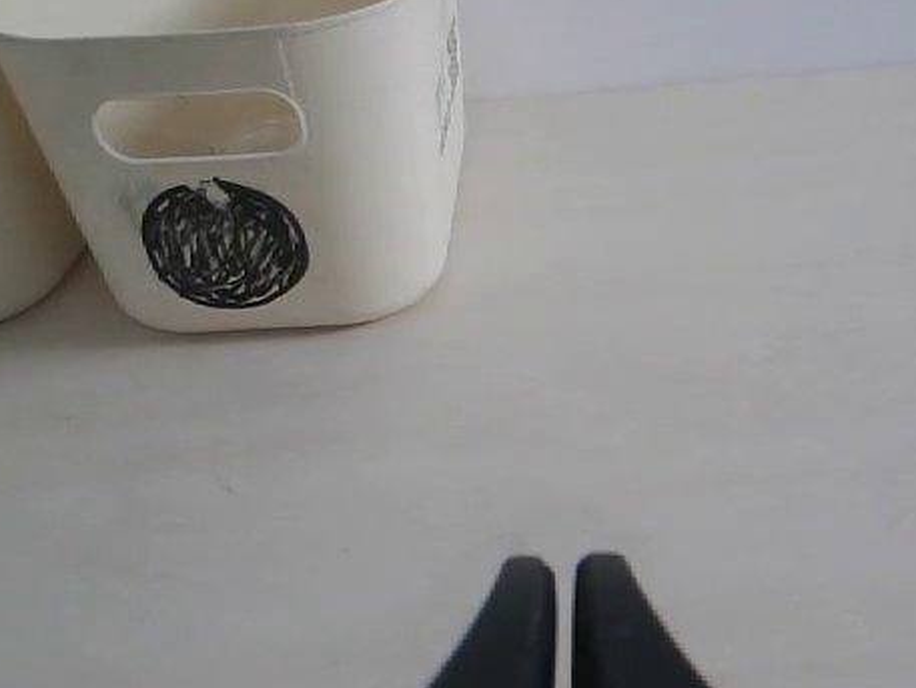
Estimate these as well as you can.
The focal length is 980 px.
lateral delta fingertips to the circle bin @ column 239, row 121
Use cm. My estimate is 16.0 centimeters left.
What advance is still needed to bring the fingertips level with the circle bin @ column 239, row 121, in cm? The circle bin @ column 239, row 121 is 40.1 centimeters ahead.
